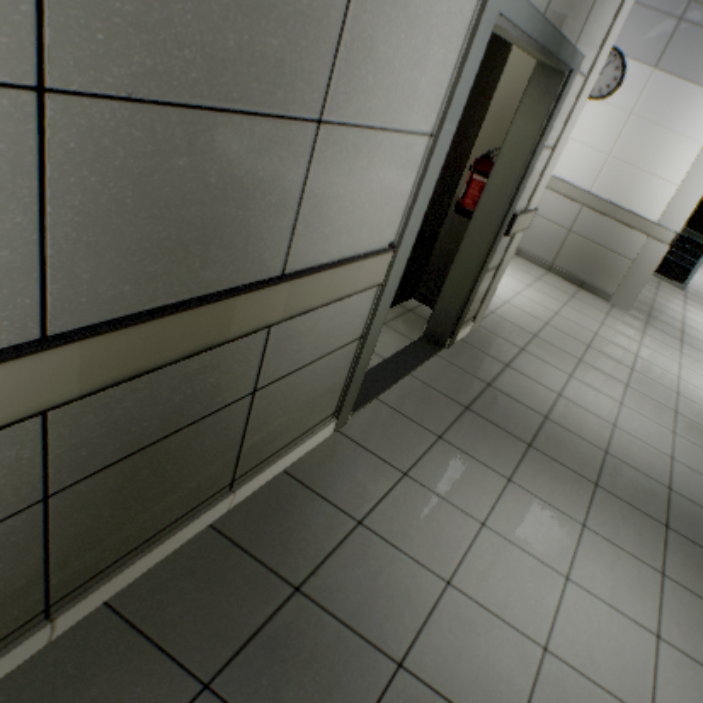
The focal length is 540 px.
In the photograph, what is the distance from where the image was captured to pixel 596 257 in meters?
7.27

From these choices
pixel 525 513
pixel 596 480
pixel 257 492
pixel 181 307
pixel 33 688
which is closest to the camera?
pixel 181 307

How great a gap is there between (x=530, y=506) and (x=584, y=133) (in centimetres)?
573

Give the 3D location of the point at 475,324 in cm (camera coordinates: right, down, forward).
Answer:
(116, -23, 498)

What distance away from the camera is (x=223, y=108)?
4.41 ft

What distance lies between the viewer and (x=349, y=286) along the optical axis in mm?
2267

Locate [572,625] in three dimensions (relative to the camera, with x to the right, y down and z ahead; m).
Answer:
(1.04, 1.29, 2.35)

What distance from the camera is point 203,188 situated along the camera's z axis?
141cm

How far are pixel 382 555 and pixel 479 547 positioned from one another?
552 mm

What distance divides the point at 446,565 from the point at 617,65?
6.60 meters

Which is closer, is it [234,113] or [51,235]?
[51,235]

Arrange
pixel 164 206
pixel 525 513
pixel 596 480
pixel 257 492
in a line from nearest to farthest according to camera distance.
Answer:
pixel 164 206
pixel 257 492
pixel 525 513
pixel 596 480

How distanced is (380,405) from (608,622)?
1769 millimetres

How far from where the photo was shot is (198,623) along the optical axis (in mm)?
1928

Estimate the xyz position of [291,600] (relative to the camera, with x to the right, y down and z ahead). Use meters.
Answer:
(-0.23, 0.99, 2.10)

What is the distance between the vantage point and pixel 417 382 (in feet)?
12.7

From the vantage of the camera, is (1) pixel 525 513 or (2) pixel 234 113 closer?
(2) pixel 234 113

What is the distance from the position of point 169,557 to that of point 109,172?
1.52 metres

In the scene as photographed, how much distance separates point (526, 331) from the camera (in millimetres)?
5409

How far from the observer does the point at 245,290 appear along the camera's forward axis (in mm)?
1681

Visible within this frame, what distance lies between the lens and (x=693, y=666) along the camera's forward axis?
2.33 meters

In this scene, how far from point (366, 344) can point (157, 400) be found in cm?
135

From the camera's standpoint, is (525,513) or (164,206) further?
(525,513)
